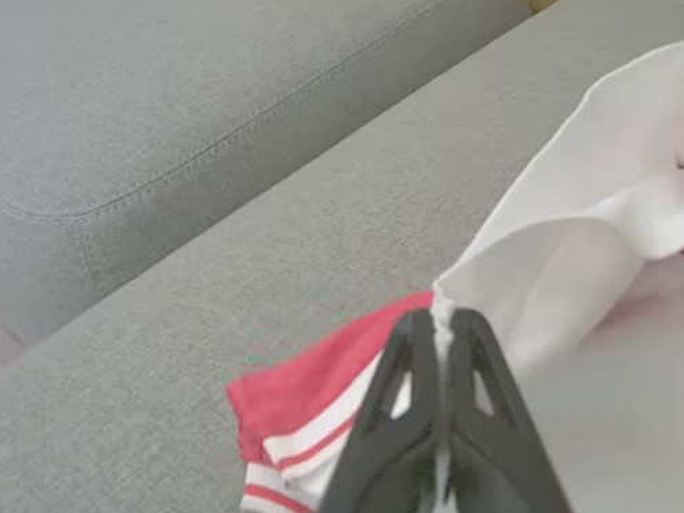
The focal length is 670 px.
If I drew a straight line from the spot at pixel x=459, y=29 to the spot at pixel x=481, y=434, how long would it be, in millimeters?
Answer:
The distance is about 615 mm.
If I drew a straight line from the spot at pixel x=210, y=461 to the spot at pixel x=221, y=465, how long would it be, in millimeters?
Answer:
The distance is about 5 mm.
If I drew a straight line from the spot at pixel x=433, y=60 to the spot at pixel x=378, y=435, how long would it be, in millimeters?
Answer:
The distance is about 575 mm.
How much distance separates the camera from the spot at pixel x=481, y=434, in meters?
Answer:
0.079 m from the camera.
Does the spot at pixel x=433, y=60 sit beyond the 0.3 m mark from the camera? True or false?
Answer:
True.
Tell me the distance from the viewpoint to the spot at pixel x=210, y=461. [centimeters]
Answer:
Somewhere near 22.7 cm.
